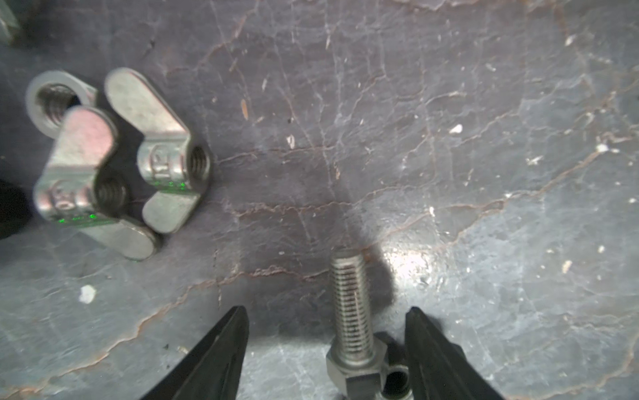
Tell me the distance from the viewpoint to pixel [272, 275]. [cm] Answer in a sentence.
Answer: Pixel [272, 275] has a depth from the camera of 10.1 cm.
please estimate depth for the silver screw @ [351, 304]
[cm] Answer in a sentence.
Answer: The silver screw @ [351, 304] appears at a camera distance of 9.0 cm.
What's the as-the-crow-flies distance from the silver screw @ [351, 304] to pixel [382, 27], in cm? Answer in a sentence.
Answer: In the real scene, the silver screw @ [351, 304] and pixel [382, 27] are separated by 10.3 cm, point to point.
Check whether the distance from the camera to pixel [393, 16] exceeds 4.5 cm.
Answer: Yes
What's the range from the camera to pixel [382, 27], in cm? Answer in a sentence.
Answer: The camera is separated from pixel [382, 27] by 8.8 cm.
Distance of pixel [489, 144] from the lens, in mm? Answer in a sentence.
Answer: Relative to the camera, pixel [489, 144] sits at a depth of 99 mm.
